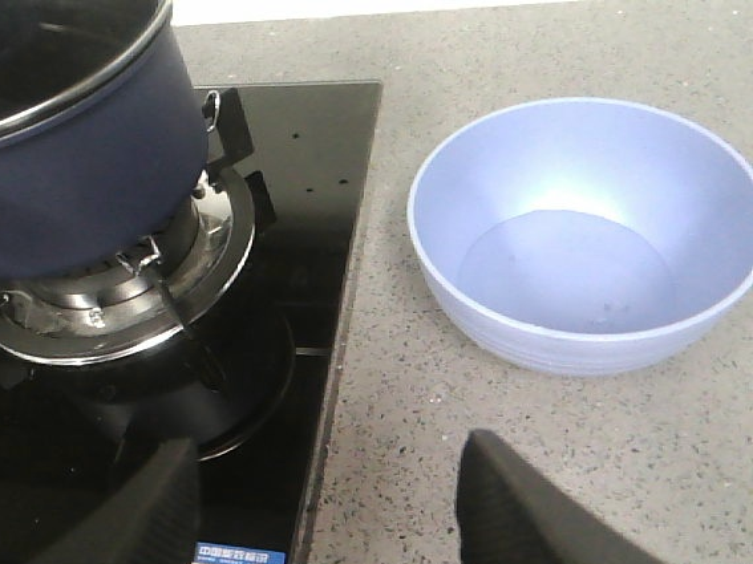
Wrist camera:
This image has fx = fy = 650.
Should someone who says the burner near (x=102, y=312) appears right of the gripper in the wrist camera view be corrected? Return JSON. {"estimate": "yes"}
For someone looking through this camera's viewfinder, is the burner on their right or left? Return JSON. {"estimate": "left"}
